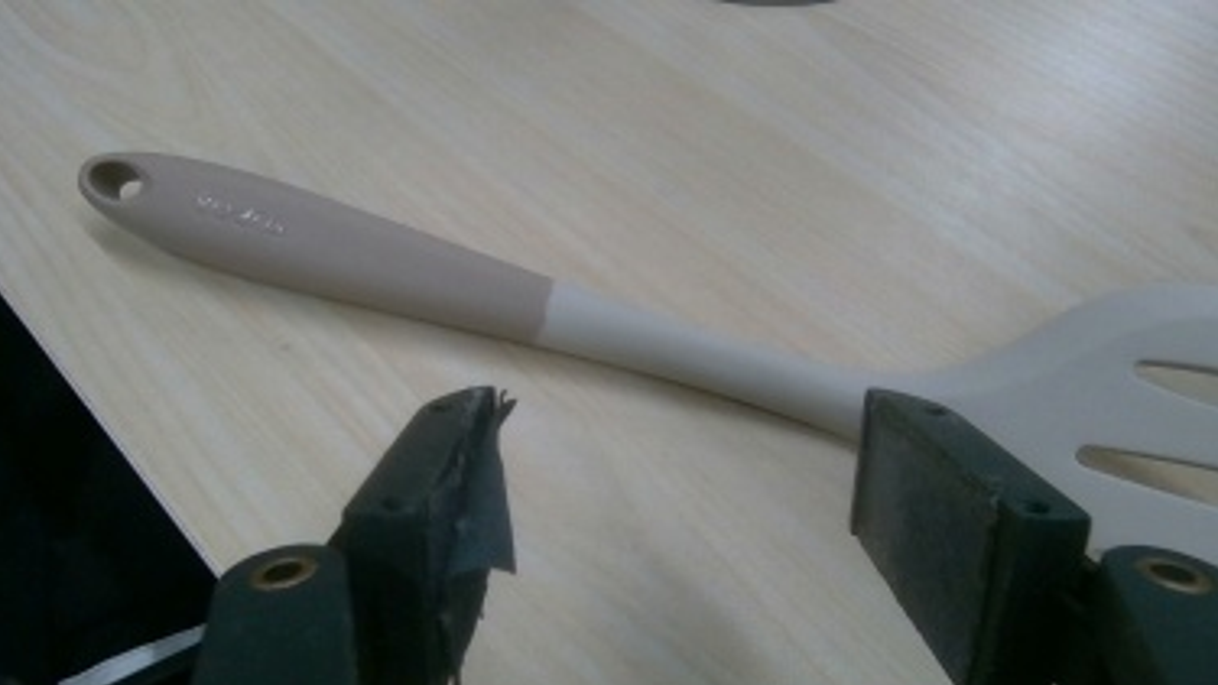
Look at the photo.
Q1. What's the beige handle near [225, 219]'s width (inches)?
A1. 0.8in

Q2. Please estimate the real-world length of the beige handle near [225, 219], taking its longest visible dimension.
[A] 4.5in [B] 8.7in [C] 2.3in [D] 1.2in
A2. A

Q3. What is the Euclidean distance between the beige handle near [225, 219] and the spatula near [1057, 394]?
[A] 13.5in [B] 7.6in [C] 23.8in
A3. B

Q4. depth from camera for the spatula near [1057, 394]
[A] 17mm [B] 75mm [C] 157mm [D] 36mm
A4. C

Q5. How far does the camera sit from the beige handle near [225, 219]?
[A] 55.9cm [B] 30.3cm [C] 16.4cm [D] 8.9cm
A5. C

